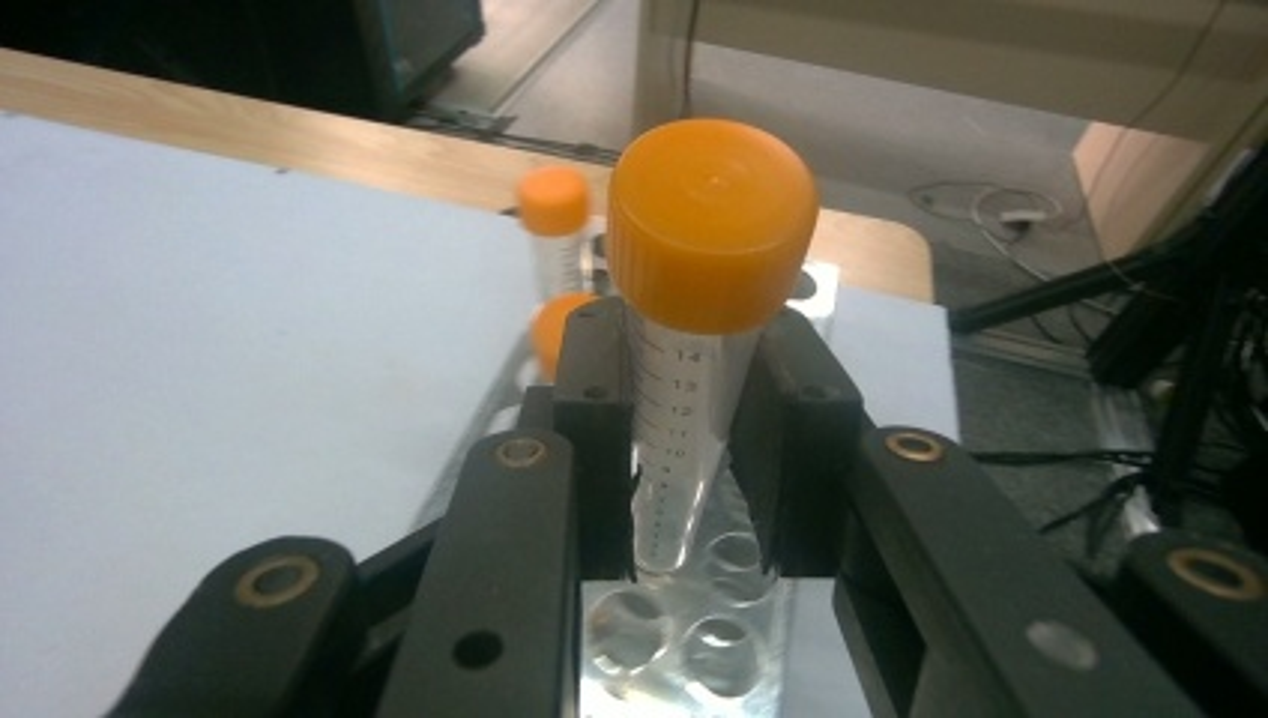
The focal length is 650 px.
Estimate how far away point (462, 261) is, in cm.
35.3
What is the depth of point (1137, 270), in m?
1.11
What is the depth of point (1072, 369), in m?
1.29
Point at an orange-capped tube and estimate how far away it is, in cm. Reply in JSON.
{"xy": [551, 192], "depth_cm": 18.1}
